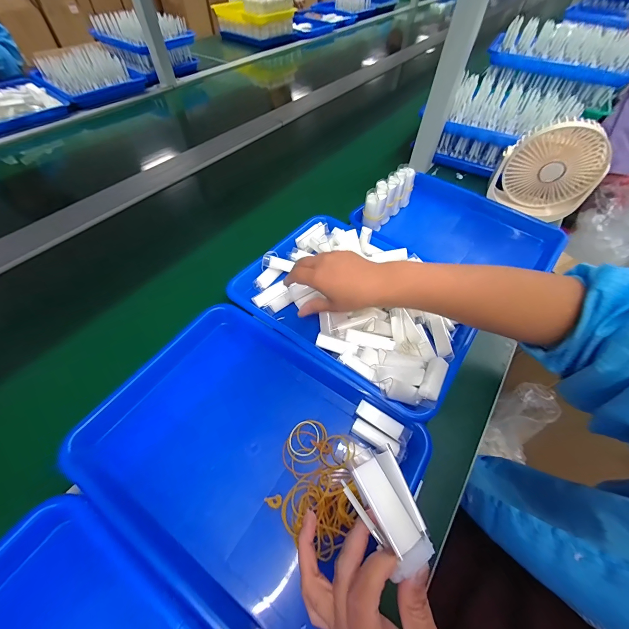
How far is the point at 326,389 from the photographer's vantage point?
1.196 ft

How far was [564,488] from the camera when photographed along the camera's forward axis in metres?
0.275

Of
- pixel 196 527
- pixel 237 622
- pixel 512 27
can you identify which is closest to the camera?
pixel 237 622

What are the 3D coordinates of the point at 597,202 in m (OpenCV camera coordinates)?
(1.254, -0.496, 1.277)

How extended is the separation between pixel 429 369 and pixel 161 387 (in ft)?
1.104

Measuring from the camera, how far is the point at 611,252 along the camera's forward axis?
124.1cm

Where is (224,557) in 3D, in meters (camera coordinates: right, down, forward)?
(-0.085, 0.231, 0.274)

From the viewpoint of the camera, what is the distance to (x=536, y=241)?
1.776 ft

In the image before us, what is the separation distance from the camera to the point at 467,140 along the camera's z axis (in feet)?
2.145

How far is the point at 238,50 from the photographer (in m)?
1.324

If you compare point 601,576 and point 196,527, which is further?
point 196,527

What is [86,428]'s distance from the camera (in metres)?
0.314

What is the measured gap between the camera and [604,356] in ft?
0.769

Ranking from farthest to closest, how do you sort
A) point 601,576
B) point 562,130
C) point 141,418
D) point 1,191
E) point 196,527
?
1. point 1,191
2. point 562,130
3. point 141,418
4. point 196,527
5. point 601,576

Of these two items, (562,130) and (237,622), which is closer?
(237,622)

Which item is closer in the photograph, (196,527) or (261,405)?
(196,527)

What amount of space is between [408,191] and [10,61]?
136.6 centimetres

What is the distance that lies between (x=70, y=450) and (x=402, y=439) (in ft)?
1.170

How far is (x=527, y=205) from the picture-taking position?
57.1 centimetres

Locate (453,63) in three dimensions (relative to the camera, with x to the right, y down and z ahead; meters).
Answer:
(0.245, -0.442, 0.508)

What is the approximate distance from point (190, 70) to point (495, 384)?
137.9 centimetres

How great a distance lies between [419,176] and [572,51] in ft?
1.672

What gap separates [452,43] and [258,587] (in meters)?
0.800
